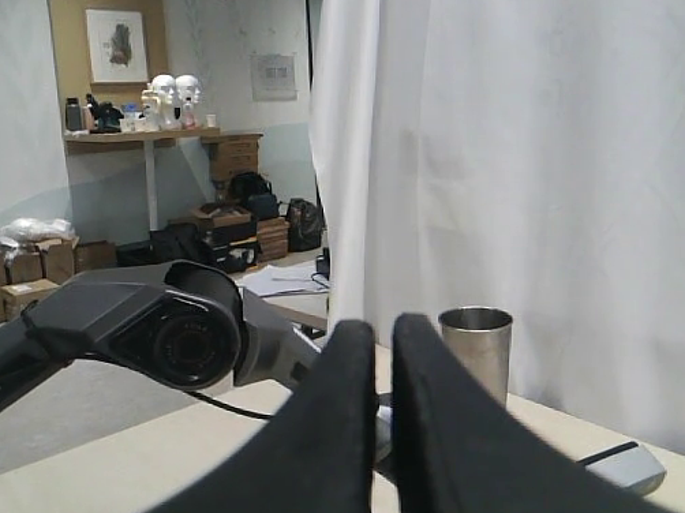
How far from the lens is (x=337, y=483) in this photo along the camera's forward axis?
6.6 cm

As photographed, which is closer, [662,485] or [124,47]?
[662,485]

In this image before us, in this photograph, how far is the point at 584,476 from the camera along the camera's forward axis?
0.07 m

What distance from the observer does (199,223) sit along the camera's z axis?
4236 mm

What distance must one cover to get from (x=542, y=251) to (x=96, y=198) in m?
3.77

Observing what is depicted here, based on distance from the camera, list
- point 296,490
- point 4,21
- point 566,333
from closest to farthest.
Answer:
1. point 296,490
2. point 566,333
3. point 4,21

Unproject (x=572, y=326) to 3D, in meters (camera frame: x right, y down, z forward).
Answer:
(0.284, 0.086, 0.838)

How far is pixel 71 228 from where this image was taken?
158.07 inches

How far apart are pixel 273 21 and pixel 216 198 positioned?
52.55 inches

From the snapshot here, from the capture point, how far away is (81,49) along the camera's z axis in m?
3.96

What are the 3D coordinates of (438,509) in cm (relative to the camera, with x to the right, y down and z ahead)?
(0.9, 2.3, 6.2)

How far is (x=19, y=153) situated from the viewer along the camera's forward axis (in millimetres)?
3845

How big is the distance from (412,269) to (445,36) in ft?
1.14

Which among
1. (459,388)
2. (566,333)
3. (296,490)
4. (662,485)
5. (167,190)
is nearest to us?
(296,490)

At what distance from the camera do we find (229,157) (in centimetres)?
453.5

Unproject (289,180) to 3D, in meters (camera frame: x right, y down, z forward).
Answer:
(-0.386, -0.556, 4.908)

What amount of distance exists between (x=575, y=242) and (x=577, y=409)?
0.730ft

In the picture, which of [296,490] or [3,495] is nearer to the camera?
[296,490]

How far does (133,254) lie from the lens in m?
4.15

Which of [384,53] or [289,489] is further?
[384,53]

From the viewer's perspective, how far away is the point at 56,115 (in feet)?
12.92

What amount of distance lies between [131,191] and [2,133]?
812 mm

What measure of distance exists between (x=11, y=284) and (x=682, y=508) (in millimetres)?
3807
